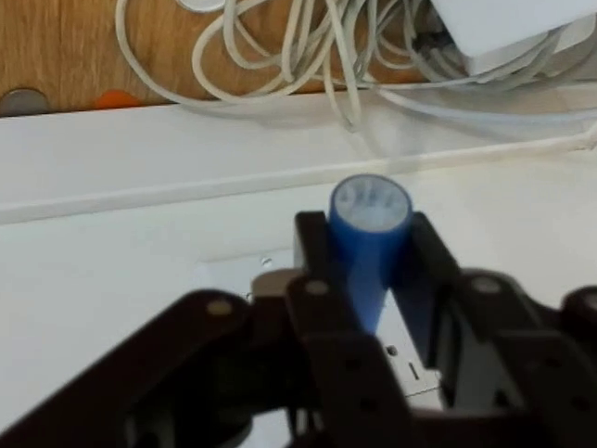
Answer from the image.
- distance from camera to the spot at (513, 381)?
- Around 10.0 cm
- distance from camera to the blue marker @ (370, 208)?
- Around 15.7 cm
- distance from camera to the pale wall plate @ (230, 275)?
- Around 34.5 cm
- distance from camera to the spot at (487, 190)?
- Around 43.9 cm
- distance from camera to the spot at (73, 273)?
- Around 31.8 cm
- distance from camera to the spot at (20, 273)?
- Around 30.9 cm
